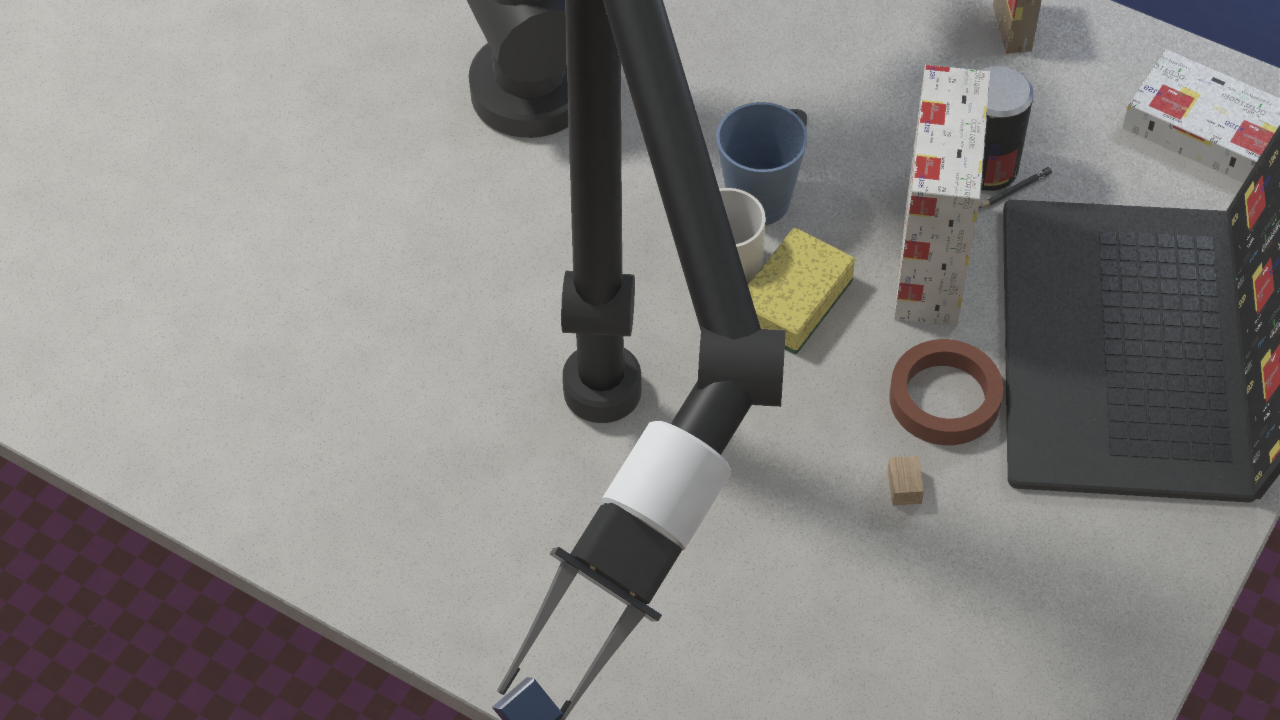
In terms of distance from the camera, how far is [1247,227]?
2176 millimetres

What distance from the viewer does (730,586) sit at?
202.2cm

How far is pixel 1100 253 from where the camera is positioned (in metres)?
2.213

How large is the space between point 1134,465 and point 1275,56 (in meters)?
0.685

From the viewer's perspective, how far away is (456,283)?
2.219 metres

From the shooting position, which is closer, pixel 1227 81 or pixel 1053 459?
pixel 1053 459

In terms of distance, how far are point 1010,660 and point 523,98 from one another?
77.0cm

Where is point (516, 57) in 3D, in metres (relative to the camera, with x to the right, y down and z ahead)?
(-0.122, -0.299, 2.224)

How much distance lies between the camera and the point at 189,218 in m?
2.269

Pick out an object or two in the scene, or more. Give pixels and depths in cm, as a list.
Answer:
- pencil [1017,187]: 226.9 cm
- laptop [1145,345]: 215.0 cm

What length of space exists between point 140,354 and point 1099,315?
3.043ft

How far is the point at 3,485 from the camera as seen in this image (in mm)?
3064

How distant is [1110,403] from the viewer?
2.113m

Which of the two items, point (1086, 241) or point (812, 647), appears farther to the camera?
point (1086, 241)

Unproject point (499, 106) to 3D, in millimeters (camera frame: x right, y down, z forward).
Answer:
(-144, -260, 2303)

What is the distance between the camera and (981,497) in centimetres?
207.1
